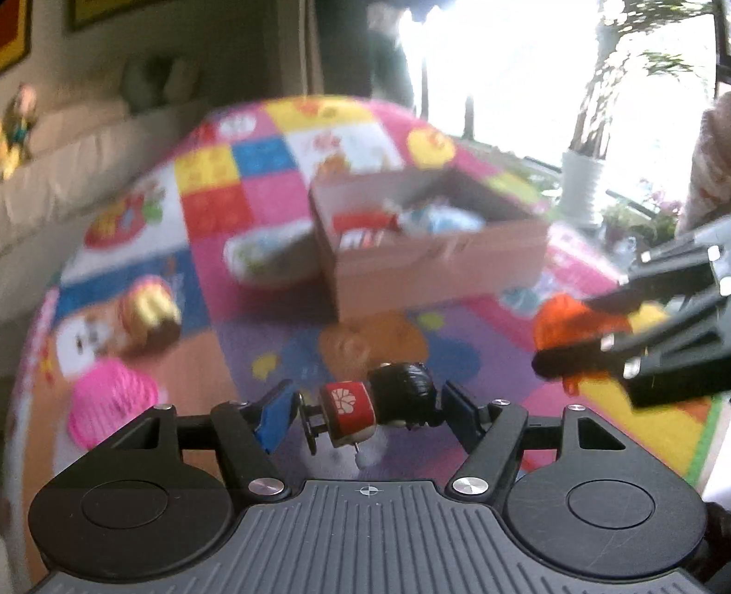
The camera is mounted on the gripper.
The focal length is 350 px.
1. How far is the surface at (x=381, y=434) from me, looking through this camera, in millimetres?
It's roughly 193 millimetres from the lens.
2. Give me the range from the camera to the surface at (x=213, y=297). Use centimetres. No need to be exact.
Close to 31 centimetres.
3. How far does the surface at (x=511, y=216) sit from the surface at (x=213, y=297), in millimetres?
Best guess: 307 millimetres.
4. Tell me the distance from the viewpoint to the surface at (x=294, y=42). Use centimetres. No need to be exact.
74 centimetres, roughly.
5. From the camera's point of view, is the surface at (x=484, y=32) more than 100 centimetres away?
yes
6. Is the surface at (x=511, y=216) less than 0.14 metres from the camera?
no
